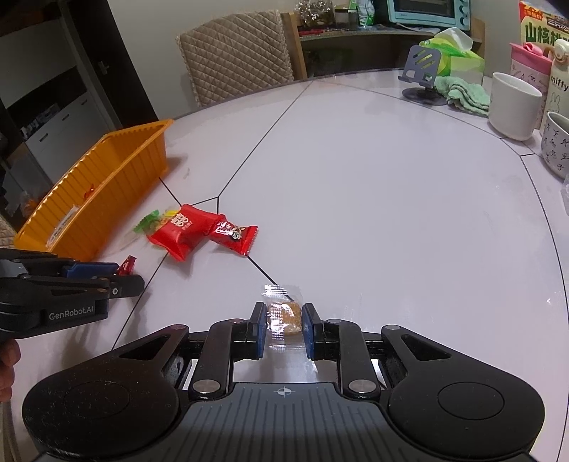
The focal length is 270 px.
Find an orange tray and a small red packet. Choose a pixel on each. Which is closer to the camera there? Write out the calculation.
Orange tray: at (123, 167), depth ~ 27.2 cm
Small red packet: at (235, 238), depth ~ 22.4 cm
Compare the depths: 22.4 < 27.2
Answer: small red packet
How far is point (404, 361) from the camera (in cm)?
6.5
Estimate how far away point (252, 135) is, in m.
0.37
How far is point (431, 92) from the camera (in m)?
0.37
